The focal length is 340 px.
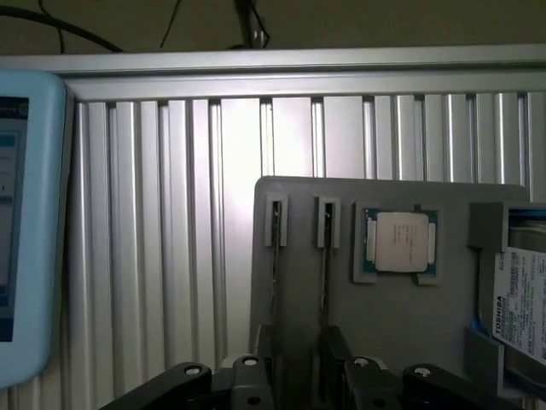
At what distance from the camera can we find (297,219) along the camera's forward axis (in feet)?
0.823

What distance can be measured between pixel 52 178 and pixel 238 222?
131 mm

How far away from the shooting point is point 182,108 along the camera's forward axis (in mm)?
259

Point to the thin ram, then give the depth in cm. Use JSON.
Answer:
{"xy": [324, 282], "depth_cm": 24.5}

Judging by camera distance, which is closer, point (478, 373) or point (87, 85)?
point (478, 373)

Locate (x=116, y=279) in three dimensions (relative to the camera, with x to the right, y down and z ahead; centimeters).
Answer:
(-12.1, 5.5, 25.9)

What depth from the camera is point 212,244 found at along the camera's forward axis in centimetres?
26.0

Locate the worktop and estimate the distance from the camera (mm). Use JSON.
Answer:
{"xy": [170, 214], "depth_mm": 261}

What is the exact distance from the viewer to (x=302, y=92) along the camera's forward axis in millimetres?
260

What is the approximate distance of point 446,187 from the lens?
25.1 cm

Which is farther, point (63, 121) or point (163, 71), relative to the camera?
point (163, 71)

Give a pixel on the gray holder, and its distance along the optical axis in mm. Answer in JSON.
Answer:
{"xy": [384, 317], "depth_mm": 250}

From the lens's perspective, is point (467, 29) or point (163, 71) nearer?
point (163, 71)

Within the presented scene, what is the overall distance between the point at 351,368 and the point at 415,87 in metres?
0.233

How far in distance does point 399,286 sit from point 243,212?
0.427 feet

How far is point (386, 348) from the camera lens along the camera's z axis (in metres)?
0.250

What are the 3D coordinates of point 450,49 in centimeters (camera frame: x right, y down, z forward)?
(13.9, -12.5, 26.0)

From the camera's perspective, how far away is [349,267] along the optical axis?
0.250 m

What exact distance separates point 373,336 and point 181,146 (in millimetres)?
205

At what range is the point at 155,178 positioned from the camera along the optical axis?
0.851ft
